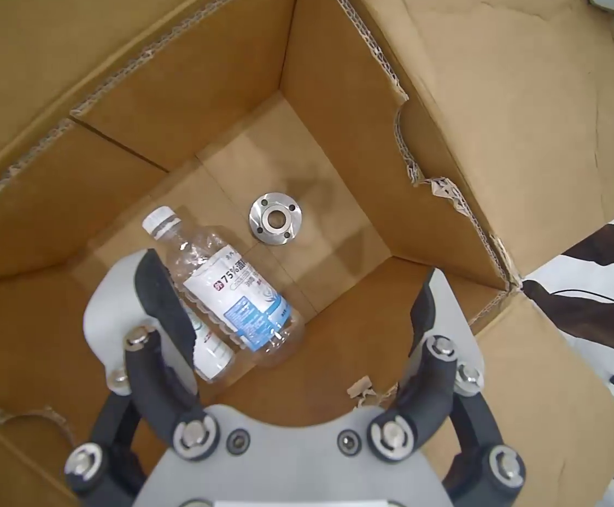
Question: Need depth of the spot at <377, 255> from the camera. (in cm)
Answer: Maybe 31.7 cm.

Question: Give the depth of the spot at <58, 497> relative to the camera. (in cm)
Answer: 13.3 cm from the camera.

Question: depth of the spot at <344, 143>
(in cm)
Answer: That's 23.6 cm.

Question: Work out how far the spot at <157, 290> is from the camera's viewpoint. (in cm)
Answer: Maybe 9.3 cm.

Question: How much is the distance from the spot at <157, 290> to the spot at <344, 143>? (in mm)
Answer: About 202 mm apart.

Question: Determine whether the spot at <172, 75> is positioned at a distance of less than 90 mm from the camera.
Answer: no

